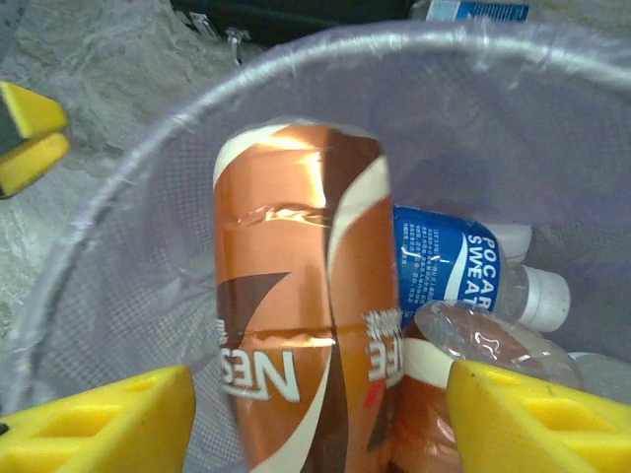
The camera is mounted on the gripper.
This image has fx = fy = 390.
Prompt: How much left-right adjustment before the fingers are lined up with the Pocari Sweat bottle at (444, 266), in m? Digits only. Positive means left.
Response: -0.053

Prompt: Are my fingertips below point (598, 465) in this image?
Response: nope

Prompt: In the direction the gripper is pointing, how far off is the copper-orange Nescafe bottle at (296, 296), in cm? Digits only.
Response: 1.5

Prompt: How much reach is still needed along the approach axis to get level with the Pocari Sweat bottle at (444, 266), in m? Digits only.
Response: 0.071

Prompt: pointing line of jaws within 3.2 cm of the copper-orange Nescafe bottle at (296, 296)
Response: yep

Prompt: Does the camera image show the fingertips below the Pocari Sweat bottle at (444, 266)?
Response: yep

